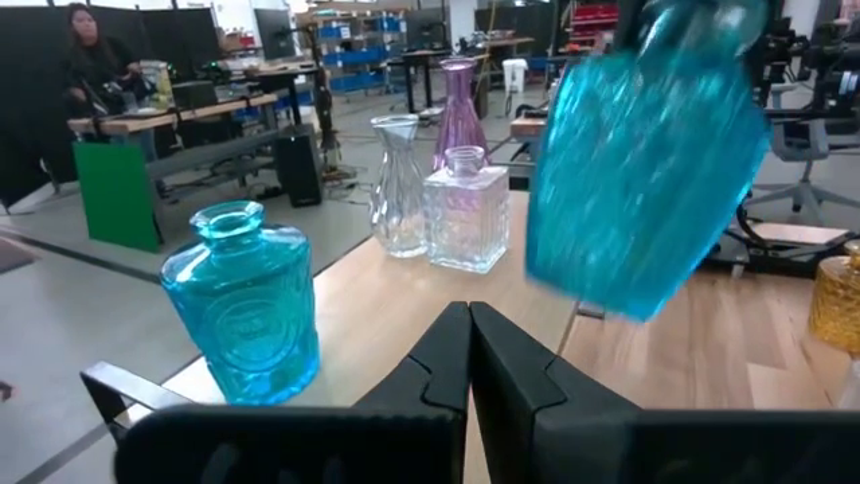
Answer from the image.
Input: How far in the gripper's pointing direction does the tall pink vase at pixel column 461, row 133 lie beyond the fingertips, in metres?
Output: Approx. 0.356 m.
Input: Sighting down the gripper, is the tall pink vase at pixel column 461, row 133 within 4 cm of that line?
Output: Yes
